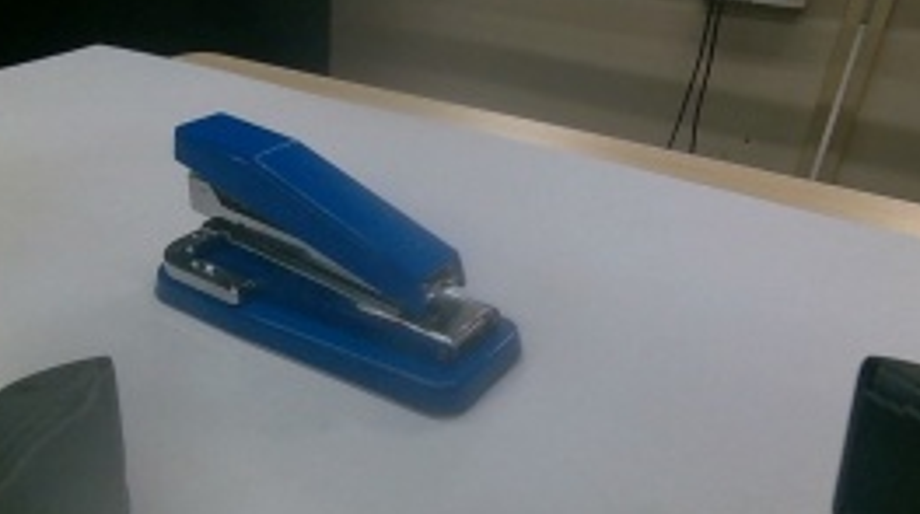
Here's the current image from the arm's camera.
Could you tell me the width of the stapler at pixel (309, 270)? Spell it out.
six centimetres
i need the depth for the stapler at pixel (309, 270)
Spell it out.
twenty-five centimetres
